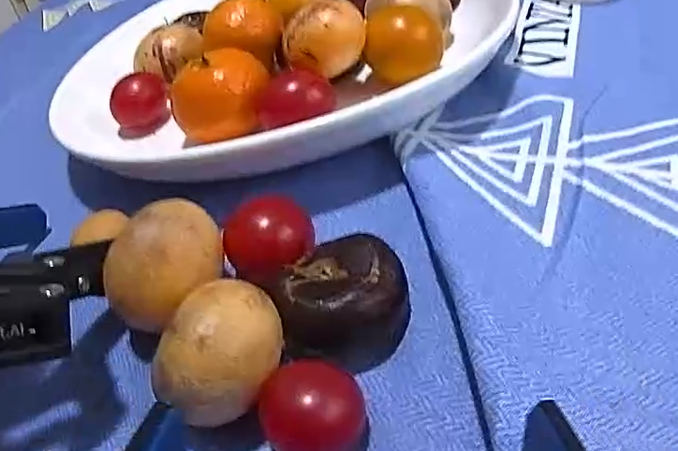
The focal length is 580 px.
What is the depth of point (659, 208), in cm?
18.3
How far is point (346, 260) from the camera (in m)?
0.17
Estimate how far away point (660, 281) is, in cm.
16.1
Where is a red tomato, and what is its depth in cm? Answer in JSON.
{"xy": [312, 408], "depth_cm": 13.5}
